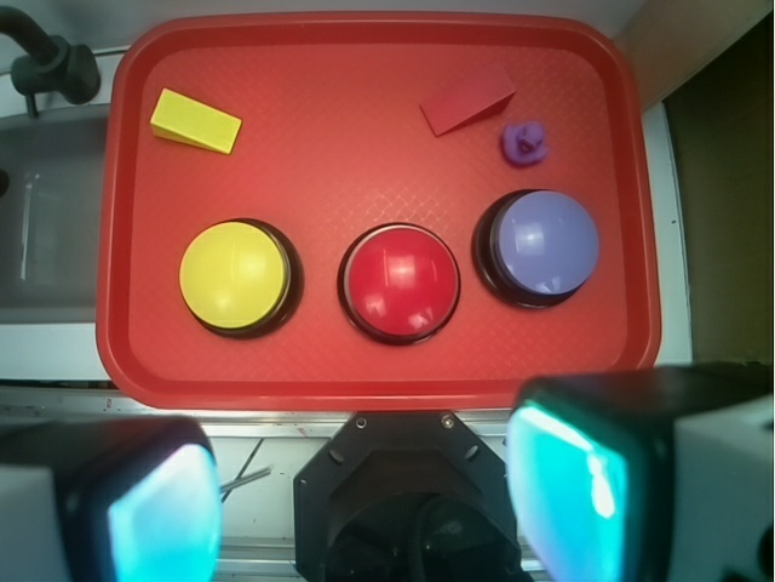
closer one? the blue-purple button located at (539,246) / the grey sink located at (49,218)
blue-purple button
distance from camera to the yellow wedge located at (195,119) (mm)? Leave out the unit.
301
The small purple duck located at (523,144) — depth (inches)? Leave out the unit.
11.5
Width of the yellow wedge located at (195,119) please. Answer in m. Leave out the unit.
0.034
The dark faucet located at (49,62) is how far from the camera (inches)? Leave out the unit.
11.2
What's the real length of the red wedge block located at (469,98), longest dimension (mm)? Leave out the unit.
70
